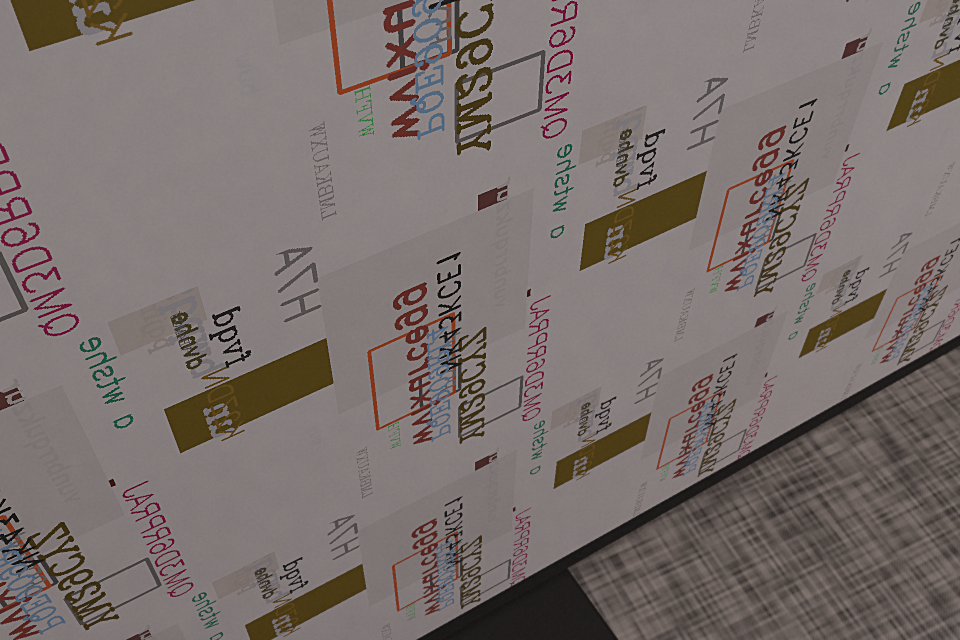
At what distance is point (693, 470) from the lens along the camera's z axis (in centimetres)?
33.9

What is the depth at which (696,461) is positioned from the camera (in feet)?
1.100

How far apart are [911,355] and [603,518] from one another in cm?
13.2

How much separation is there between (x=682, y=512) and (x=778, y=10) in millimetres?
324

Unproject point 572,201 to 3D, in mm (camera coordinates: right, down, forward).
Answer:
(18, -23, 207)

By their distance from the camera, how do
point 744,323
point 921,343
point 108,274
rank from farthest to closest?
1. point 921,343
2. point 744,323
3. point 108,274

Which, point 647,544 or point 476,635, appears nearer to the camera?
point 476,635

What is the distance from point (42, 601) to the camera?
0.204 metres

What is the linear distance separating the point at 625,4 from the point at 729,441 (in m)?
0.193

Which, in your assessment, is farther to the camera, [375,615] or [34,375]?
[375,615]

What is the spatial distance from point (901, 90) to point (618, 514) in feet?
0.494

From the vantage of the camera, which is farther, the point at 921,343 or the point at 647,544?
the point at 647,544

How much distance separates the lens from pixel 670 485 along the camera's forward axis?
0.337 meters

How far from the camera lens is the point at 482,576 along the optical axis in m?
0.307

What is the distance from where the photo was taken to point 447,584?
298 mm

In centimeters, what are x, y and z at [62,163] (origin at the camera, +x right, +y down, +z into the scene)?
(-5.5, -2.0, 14.1)

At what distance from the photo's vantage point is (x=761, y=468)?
0.504 metres

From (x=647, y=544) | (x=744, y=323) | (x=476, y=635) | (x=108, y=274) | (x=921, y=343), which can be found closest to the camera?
(x=108, y=274)

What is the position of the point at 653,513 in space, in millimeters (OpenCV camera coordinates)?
(56, 62, 348)

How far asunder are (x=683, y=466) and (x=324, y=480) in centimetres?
14.2

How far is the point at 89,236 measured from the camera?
0.497 feet

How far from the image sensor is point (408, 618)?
300 millimetres

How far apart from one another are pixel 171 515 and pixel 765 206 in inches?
5.76
